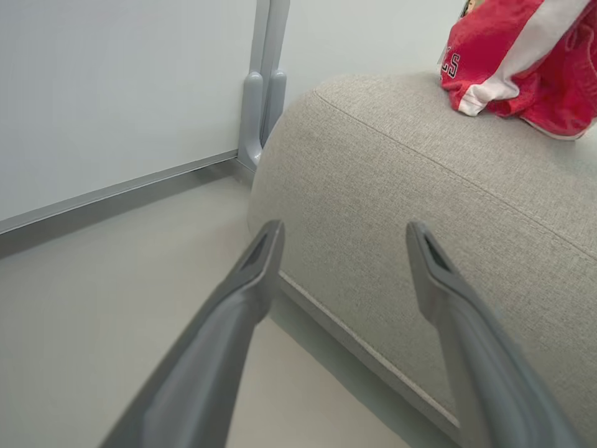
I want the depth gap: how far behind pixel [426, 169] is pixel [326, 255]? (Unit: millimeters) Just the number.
75

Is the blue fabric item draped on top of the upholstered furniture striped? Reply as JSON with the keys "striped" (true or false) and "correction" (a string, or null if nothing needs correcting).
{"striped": true, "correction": "The fabric item is red with a white stripe, not blue."}

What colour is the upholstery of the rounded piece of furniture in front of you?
It is a light greyish beige.

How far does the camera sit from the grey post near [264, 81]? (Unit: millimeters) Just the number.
592

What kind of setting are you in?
I'm indoors, over a smooth, plain floor beside upholstered furniture and pale panels.

